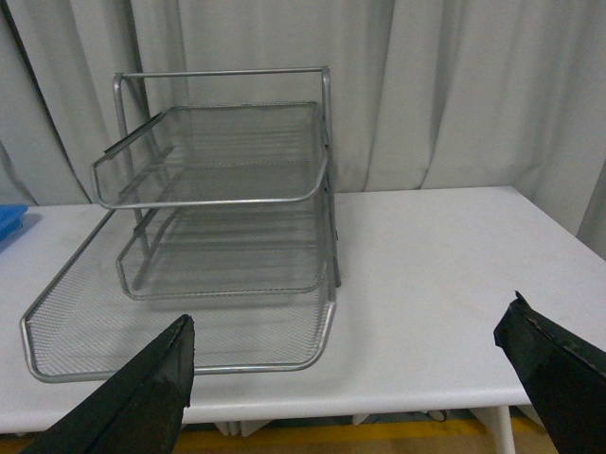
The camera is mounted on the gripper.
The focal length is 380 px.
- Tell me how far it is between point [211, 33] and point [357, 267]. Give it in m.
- Approximately 0.445 metres.
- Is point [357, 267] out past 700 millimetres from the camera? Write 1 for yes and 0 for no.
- 0
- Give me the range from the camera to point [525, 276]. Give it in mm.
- I'd say 548 millimetres.
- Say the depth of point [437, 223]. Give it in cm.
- It's 68.1 centimetres away.
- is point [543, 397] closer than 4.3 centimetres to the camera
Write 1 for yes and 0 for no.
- 0
